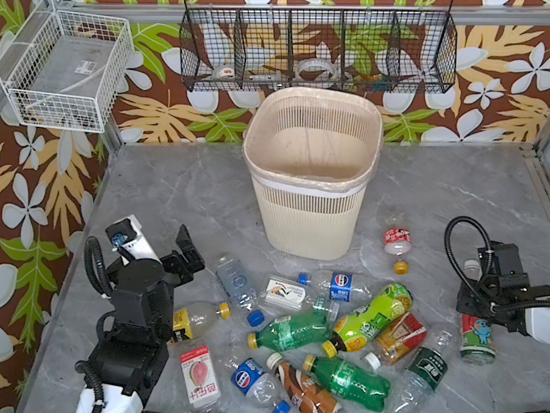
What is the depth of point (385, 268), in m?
0.987
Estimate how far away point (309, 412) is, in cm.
76.2
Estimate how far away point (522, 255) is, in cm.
102.2
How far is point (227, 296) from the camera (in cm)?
90.9
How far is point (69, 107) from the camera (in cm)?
78.4
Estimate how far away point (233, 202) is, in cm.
110.1
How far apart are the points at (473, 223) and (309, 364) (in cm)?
38.8
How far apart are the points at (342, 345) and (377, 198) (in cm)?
40.1
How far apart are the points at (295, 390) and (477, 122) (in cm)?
84.2
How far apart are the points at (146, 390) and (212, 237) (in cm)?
51.7
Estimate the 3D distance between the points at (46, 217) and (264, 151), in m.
0.483
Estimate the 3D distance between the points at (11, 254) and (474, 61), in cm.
105.7
